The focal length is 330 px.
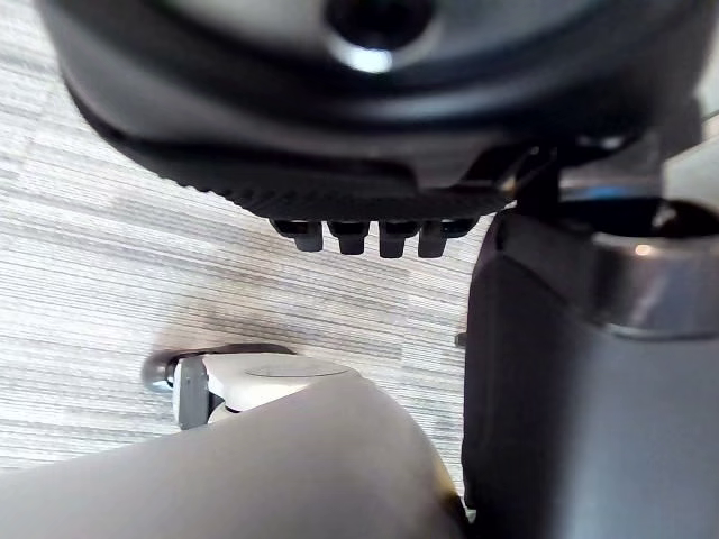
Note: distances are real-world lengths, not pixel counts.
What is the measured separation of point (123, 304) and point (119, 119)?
1.558ft

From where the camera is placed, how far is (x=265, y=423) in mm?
86

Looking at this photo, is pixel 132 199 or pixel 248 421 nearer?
pixel 248 421

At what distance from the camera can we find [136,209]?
1.465 ft

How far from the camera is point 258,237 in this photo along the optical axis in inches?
19.71

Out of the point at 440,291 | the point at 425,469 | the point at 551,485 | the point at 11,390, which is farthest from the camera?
the point at 440,291

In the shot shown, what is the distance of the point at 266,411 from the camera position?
9.6cm

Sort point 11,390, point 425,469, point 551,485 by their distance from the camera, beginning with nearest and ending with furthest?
point 551,485 < point 425,469 < point 11,390

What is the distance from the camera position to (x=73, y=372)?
0.400 meters

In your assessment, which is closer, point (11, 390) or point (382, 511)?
point (382, 511)

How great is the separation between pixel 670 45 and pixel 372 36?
3.2cm

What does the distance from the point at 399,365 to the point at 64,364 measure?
441mm

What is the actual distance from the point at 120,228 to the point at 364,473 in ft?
1.665

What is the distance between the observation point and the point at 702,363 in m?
0.039

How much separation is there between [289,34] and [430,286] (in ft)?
1.846

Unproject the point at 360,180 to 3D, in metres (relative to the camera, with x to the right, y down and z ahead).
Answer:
(-0.002, -0.018, 0.058)

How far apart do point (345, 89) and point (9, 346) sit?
0.549 metres

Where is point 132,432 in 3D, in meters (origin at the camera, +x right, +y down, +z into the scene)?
(-0.299, 0.181, 0.412)

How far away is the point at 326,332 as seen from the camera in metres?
0.517

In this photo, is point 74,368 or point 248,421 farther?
point 74,368

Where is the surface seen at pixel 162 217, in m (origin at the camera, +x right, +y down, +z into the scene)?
(-0.289, -0.095, 0.457)

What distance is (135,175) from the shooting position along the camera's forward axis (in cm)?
45.1

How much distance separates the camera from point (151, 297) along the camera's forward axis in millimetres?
440
